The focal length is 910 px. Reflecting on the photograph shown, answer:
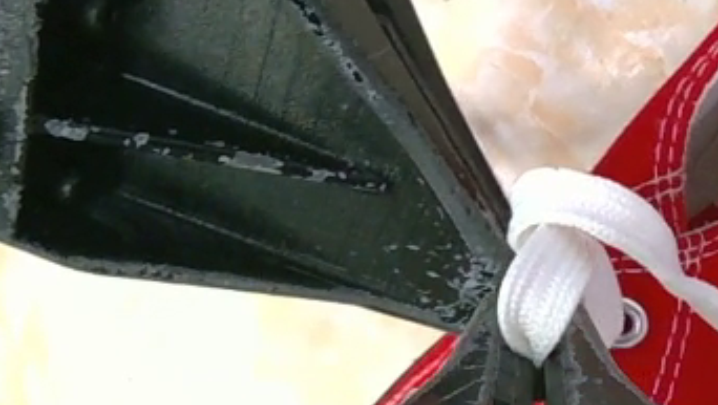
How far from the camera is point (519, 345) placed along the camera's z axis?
0.116m

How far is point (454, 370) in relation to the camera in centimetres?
10.8

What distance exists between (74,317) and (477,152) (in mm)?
241

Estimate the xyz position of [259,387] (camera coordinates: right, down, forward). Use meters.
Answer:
(-0.029, 0.057, 0.295)

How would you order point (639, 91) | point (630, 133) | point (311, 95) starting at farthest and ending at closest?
point (639, 91) → point (630, 133) → point (311, 95)

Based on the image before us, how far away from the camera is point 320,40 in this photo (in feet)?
0.424

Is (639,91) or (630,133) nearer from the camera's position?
(630,133)

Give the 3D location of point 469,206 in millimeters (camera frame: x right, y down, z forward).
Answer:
(17, 1, 138)

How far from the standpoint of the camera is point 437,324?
152mm

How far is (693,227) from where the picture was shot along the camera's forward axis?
0.155 metres

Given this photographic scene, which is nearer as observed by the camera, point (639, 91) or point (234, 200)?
point (234, 200)

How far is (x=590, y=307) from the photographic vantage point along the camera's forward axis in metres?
0.140

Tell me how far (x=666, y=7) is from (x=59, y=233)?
158mm

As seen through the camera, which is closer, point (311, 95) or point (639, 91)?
point (311, 95)

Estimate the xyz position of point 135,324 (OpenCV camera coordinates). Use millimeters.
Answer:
(-73, 41, 332)

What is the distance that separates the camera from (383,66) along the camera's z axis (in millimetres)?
128

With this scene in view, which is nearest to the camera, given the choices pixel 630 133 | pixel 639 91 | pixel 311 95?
pixel 311 95

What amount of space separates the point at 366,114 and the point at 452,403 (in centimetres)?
5.2

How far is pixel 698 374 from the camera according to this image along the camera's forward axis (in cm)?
15.5

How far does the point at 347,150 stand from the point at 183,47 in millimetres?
27

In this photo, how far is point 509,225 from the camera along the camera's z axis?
0.142 m

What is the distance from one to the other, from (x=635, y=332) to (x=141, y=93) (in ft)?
0.292
